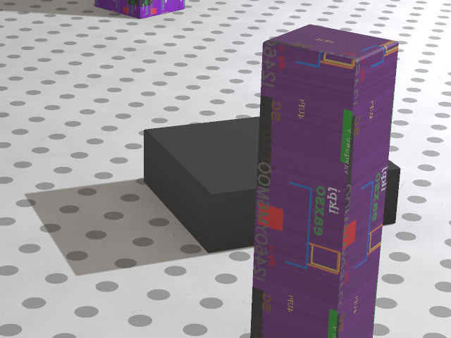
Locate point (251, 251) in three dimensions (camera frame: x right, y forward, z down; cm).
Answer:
(1.6, 70.5, 5.1)

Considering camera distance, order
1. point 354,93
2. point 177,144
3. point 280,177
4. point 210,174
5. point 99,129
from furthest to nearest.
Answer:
point 99,129, point 177,144, point 210,174, point 280,177, point 354,93

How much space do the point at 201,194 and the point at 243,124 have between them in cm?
11.9

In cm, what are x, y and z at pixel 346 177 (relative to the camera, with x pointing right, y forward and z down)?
(4.7, 43.6, 0.3)

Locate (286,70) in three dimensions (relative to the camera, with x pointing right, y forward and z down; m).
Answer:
(0.024, 0.437, -0.038)

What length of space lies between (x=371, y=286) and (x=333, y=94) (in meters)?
0.10

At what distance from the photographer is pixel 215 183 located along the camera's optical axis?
2.295 feet

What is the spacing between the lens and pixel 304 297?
0.47 metres

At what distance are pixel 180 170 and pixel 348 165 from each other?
30.2 centimetres

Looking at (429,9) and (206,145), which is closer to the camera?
(206,145)

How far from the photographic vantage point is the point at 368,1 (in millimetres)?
1339

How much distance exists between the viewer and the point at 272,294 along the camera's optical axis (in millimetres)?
475

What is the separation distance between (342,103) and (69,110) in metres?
0.55

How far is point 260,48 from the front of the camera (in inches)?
44.71

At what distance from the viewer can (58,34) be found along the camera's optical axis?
45.69 inches

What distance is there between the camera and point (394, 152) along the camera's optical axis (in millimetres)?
873

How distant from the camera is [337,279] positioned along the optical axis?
1.485ft

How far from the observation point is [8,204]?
0.76m

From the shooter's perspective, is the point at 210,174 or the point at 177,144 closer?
the point at 210,174

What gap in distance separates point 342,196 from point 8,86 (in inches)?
24.10

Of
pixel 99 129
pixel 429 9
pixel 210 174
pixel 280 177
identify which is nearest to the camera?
pixel 280 177

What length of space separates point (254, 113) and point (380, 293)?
0.32 metres

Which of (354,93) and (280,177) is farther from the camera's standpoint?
(280,177)
